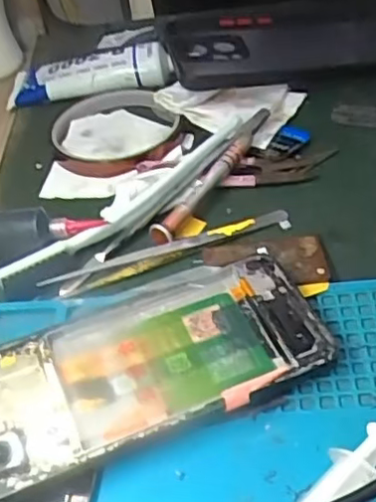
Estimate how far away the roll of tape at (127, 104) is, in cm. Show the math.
Edges: (51, 138), (179, 117)
Real span ≈ 8.6 cm
Apparent span = √((179 - 51)² + (138 - 117)²) = 130 px
Focal length ≈ 630 px
Distance from the camera = focal length · real span / apparent span = 630 · 8.6 / 130 = 41.7 cm
